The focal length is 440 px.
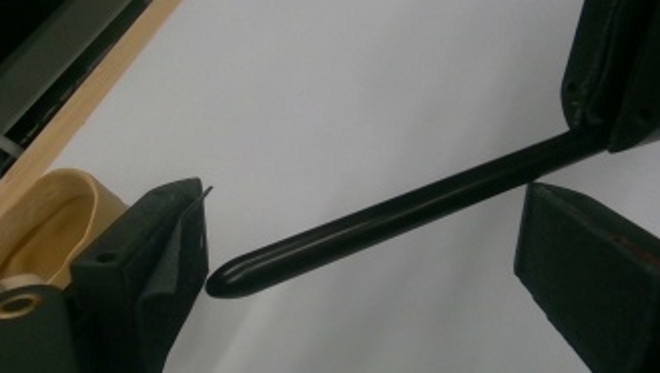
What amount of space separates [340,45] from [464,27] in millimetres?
81

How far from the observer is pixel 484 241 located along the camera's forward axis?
0.190 m

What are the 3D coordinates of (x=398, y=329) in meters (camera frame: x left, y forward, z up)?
(-0.029, 0.184, -0.060)

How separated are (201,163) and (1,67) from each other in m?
1.489

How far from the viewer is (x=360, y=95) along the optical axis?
0.867 feet

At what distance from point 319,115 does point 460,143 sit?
0.089 metres

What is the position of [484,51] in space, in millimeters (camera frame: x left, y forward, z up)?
(-87, 247, 77)

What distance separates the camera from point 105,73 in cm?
44.4

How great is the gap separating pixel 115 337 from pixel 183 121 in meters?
0.270

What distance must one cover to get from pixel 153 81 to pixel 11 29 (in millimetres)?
1375

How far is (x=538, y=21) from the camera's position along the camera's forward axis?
24.4cm

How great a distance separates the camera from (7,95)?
138.5 centimetres

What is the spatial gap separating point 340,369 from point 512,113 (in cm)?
14.8

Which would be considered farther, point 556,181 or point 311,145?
point 311,145

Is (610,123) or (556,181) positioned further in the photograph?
(556,181)

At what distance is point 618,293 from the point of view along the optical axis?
6.9 cm

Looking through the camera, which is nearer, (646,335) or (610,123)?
(646,335)

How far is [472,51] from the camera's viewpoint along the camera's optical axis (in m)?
0.251

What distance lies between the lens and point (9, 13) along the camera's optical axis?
1.334 meters

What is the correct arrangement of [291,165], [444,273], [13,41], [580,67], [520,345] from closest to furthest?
[580,67], [520,345], [444,273], [291,165], [13,41]

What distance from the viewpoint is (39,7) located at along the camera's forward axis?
1.389 m

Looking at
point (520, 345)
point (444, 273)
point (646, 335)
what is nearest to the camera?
point (646, 335)

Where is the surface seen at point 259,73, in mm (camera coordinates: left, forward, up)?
(51, 314, 82)
